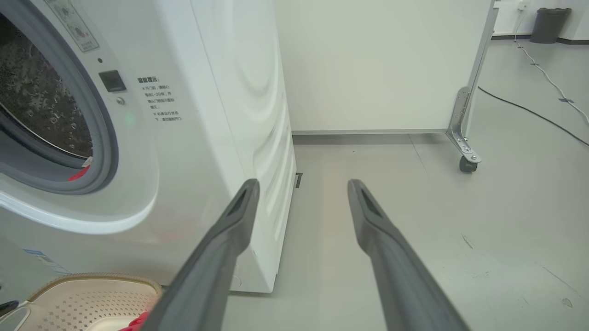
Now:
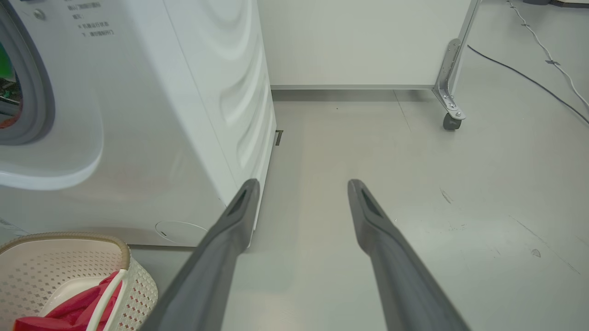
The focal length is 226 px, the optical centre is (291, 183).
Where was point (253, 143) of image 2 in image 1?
[277, 189]
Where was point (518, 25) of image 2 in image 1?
[527, 66]
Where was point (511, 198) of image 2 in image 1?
[536, 243]
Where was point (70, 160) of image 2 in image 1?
[121, 209]
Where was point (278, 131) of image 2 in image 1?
[298, 174]
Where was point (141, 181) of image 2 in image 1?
[181, 229]
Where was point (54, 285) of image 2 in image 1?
[86, 323]
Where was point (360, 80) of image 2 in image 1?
[375, 126]
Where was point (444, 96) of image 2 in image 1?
[458, 139]
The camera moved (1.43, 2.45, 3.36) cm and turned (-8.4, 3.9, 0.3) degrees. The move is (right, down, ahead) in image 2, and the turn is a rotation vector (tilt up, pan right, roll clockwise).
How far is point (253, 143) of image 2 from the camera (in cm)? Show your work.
Same point in image 1: (277, 189)
Lens distortion: small
Without the rotation = (277, 189) rotated by (8.4, -3.9, -0.3) degrees = (261, 156)
Shift in y = 156 − 143 = 13 px
Pixels from centre = 156 − 183 = -27 px
Depth = (focal length × move down − pixels from centre × move ahead) ÷ shift = (226 × 2.45 − (-27) × 3.36) ÷ 13 = (553.7 − (-90.72)) ÷ 13 = 644.42 ÷ 13 = 49.6 cm
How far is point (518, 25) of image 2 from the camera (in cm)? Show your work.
Same point in image 1: (527, 66)
Lens distortion: too large to triangulate
Depth ≈ 144.3 cm
